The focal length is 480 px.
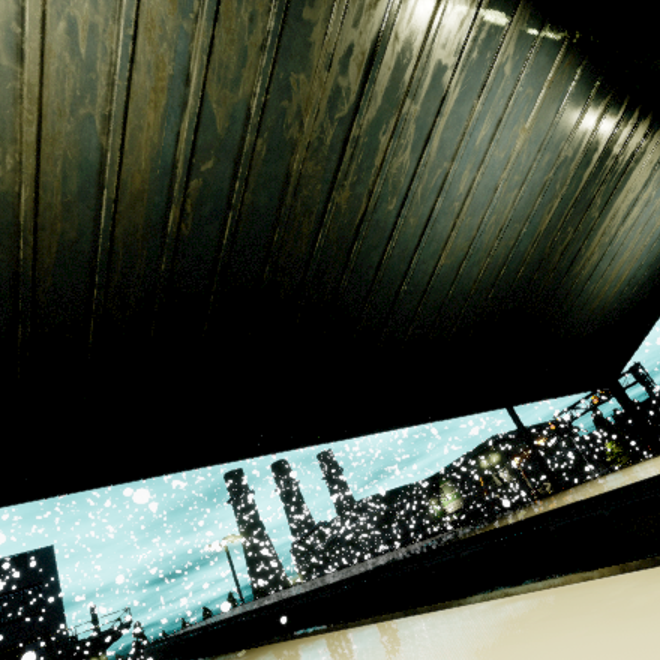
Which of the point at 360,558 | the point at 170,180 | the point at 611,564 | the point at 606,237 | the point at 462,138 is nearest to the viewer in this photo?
the point at 611,564

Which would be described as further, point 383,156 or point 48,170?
point 383,156

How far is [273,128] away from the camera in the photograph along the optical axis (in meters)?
4.08

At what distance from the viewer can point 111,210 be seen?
3741 mm

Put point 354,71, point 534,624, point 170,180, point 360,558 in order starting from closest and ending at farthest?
point 534,624
point 170,180
point 354,71
point 360,558

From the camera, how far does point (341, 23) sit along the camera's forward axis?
3.96 m

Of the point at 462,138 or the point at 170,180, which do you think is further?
the point at 462,138

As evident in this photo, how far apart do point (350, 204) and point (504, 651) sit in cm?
438

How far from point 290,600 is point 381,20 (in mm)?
6988

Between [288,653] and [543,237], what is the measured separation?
6737 millimetres

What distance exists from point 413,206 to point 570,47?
248 cm

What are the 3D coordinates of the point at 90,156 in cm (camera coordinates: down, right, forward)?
(-115, -159, 351)

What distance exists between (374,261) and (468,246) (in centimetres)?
156

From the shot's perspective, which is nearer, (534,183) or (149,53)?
(149,53)

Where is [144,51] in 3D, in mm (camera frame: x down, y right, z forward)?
(-1772, -1171, 3380)

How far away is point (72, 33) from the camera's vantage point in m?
3.15

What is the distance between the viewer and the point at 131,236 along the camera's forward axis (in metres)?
3.90

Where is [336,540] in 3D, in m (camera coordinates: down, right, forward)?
(34.89, 1.39, 76.30)

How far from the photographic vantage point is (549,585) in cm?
129

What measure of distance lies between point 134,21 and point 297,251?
212cm

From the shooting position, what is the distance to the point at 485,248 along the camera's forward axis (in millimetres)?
6448

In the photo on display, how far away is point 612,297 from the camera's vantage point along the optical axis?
976 centimetres

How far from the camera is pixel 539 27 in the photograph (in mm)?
5037
